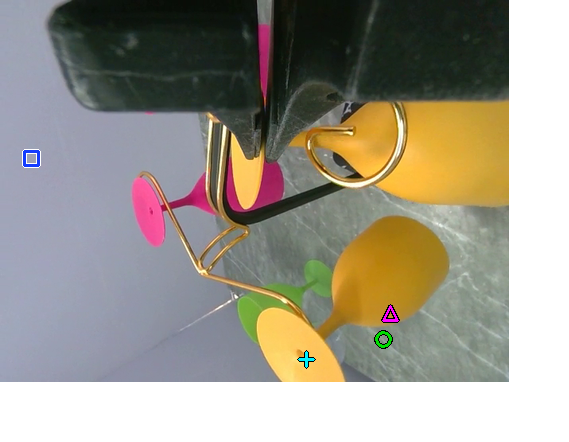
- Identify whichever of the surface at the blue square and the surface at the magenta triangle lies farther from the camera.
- The surface at the blue square.
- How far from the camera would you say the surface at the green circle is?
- ~51.1 centimetres.
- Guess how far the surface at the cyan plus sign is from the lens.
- ~21.1 centimetres.
